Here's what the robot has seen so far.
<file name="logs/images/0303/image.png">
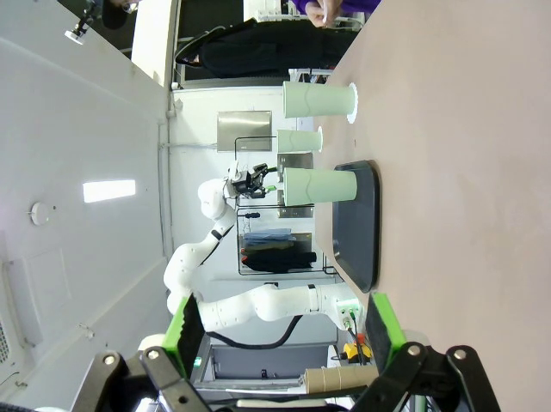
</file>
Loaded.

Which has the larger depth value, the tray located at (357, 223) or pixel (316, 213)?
Pixel (316, 213)
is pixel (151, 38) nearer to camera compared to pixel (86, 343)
No
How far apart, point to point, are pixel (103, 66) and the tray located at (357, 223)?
Roughly 9.1 feet
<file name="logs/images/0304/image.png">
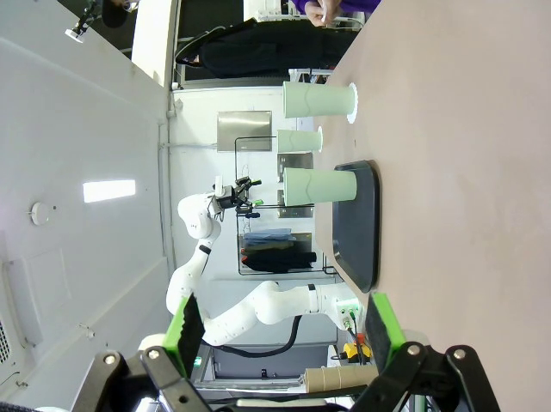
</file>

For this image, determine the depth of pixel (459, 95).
Roughly 0.9 feet
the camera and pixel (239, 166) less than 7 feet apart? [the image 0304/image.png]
No
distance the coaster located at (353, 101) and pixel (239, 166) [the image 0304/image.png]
Roughly 12.3 feet
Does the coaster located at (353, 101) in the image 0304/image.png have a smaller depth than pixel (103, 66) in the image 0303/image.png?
Yes
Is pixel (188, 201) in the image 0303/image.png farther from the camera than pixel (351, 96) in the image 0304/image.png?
Yes
